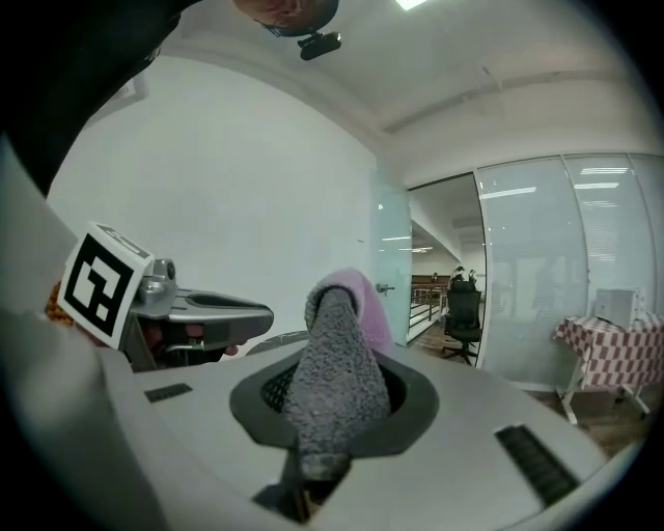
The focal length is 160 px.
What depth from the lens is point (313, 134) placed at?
3.444ft

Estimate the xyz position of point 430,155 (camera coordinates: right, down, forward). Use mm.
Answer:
(1266, -1456, 1653)

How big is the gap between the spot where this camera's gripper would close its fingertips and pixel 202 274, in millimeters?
804

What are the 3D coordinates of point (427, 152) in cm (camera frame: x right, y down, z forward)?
(125.3, -150.0, 167.0)

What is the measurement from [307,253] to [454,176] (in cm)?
189.8

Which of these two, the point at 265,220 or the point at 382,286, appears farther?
the point at 382,286

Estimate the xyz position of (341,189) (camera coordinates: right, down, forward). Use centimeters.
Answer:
(5.8, -61.7, 121.8)

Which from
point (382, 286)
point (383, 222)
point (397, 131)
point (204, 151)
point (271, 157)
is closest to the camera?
point (204, 151)

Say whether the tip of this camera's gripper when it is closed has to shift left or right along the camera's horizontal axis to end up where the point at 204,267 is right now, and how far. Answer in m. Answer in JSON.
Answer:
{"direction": "left", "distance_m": 0.614}

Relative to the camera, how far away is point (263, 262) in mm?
818

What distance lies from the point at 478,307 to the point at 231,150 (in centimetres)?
308.0

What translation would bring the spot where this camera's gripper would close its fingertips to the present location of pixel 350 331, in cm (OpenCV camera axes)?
(1.4, -2.3, -3.9)

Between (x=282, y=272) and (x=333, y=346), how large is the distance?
0.883 m

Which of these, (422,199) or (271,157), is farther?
(422,199)

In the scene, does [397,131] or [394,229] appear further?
[397,131]

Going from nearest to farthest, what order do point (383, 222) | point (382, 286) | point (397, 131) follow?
point (382, 286)
point (383, 222)
point (397, 131)

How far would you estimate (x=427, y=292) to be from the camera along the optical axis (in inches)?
141.82

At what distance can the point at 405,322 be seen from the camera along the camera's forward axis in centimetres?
177.3

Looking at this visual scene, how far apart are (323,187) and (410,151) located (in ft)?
5.779

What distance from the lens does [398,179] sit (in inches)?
73.10

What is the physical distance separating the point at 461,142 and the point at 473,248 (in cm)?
284.7

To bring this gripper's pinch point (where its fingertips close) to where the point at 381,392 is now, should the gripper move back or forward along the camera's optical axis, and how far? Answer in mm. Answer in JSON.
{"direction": "back", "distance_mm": 58}

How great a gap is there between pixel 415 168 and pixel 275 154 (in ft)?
6.085

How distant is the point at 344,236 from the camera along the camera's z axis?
48.03 inches

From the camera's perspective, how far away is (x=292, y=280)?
0.927 m

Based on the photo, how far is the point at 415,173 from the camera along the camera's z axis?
1807mm

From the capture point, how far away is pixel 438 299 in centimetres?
378.0
